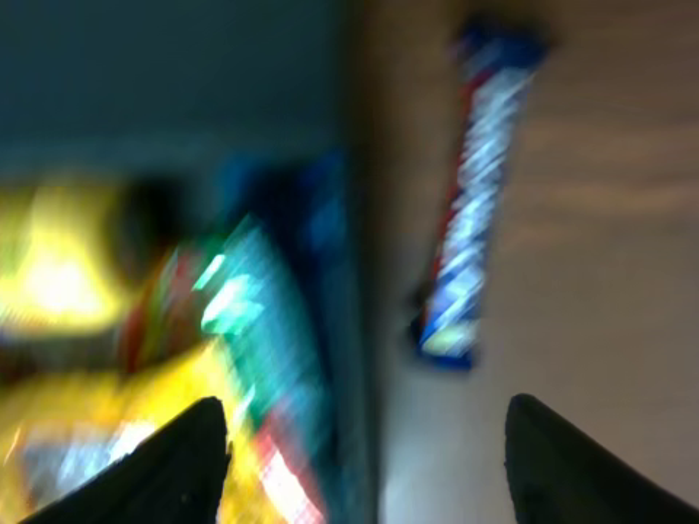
how much further is point x=657, y=42 than point x=139, y=28 from the cam
=> It's 3.7 cm deeper.
When you look at this photo, can you tell me which of the two, point x=325, y=428 or point x=522, y=409, is positioned farther away from the camera that took it?
=> Point x=325, y=428, by depth.
Distance of point x=602, y=470 from the lens?
=> Point x=602, y=470 sits about 6.2 cm away.
